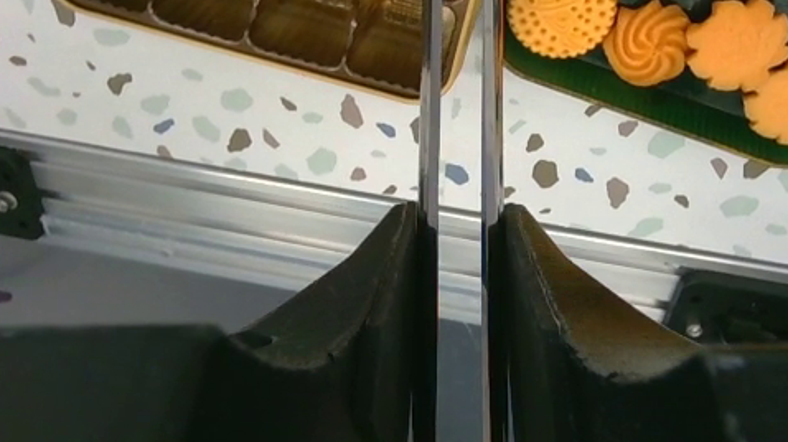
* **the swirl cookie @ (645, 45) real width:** 0.04 m
